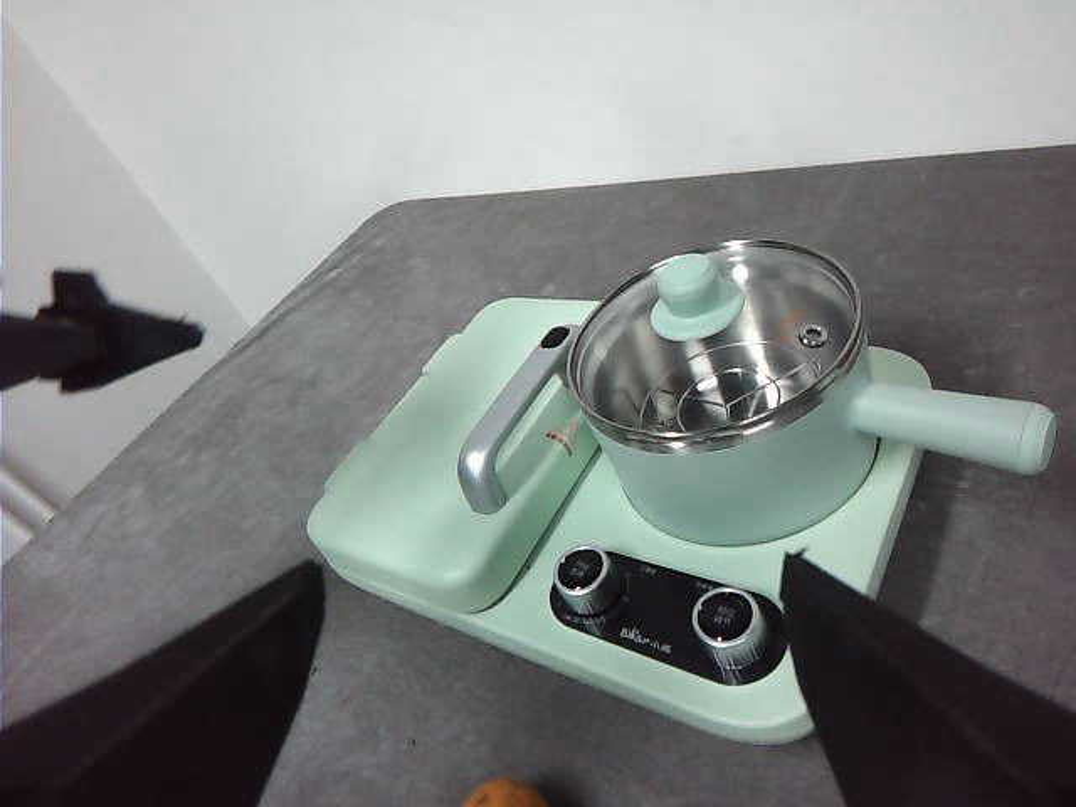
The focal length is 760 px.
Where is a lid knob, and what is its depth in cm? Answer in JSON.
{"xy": [700, 303], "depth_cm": 38.1}
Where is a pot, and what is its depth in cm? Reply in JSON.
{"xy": [733, 407], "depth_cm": 39.5}
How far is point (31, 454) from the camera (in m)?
1.340
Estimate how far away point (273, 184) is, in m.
1.250
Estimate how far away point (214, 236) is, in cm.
148.0
